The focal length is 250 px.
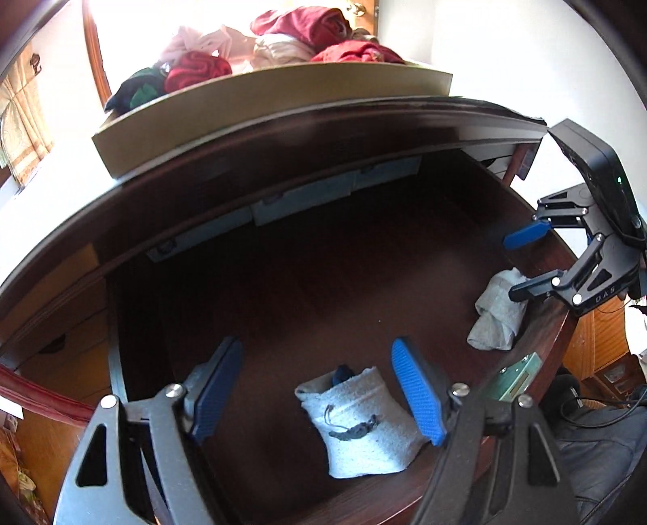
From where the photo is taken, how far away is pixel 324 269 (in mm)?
263

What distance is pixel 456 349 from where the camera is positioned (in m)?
0.206

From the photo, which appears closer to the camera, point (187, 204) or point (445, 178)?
point (187, 204)

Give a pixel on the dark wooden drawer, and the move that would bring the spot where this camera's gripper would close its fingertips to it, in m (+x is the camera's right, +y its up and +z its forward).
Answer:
[324,263], offset (0.010, 0.049, 0.136)

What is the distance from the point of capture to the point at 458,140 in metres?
0.193

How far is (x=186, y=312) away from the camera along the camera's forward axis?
23.1 cm

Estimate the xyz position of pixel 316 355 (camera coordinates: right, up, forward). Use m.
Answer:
(0.002, -0.069, 0.210)

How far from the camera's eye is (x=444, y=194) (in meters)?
0.327

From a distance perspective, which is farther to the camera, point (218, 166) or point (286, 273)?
point (286, 273)

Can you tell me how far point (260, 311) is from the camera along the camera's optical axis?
0.235 metres

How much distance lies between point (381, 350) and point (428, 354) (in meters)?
0.047

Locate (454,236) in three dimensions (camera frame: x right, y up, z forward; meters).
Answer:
(0.186, 0.054, 0.290)

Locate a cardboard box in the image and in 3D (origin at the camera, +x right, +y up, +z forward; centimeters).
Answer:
[283,93], at (-1.7, 10.0, 10.7)

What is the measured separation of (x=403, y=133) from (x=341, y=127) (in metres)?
0.060

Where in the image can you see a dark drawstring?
(360, 428)

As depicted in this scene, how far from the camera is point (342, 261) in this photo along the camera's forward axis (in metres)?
0.269

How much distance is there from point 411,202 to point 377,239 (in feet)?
0.324

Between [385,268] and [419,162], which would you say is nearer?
[385,268]

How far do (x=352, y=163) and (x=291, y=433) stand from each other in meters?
0.214

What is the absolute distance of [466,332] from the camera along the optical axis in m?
0.214
